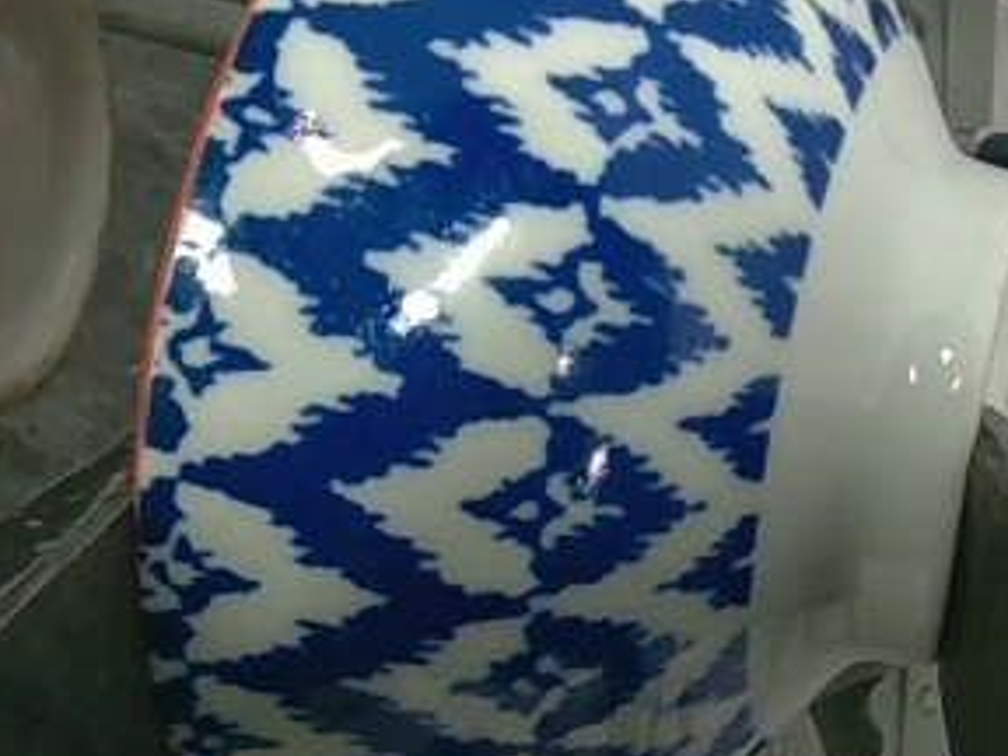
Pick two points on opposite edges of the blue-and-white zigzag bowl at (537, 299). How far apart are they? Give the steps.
Physical size ≈ 6.4 cm
Edge pixels: (177, 235), (967, 468)
Size in pixels = √((967 − 177)² + (468 − 235)²) = 824 px
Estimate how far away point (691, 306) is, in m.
0.11
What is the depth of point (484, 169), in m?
0.10
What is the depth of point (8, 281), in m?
0.16
